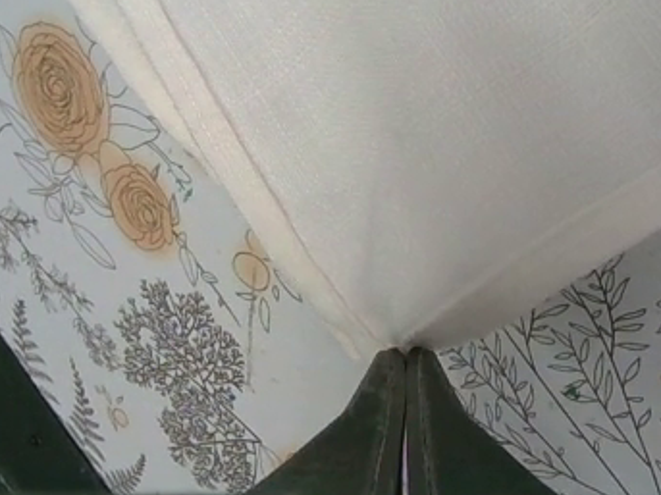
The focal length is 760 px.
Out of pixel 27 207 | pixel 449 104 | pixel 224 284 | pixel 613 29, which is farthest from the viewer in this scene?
pixel 27 207

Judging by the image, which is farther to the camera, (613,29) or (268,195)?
(268,195)

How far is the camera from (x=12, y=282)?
0.287 meters

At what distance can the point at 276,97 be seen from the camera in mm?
178

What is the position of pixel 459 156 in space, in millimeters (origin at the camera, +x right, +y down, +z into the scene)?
(27, -19, 155)

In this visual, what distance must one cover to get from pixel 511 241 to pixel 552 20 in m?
0.044

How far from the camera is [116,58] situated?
0.677 feet

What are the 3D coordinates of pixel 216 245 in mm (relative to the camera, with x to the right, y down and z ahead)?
(-31, 0, 216)

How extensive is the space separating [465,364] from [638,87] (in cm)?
7.9

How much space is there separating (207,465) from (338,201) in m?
0.125

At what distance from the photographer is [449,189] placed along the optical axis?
15.8 cm

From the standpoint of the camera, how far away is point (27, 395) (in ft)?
1.030

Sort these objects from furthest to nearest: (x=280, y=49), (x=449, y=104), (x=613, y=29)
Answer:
(x=280, y=49) → (x=449, y=104) → (x=613, y=29)

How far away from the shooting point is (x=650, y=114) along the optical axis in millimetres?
130

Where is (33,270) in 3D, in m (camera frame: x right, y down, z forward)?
(-0.103, 0.008, 0.277)

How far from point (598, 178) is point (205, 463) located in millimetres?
175

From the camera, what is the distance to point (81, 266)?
259mm

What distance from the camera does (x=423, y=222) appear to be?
0.165 metres

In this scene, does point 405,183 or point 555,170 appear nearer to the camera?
point 555,170

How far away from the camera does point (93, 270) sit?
0.837ft

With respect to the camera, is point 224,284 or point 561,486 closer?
point 561,486

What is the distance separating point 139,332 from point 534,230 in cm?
14.8

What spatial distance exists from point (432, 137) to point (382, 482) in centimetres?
9.1
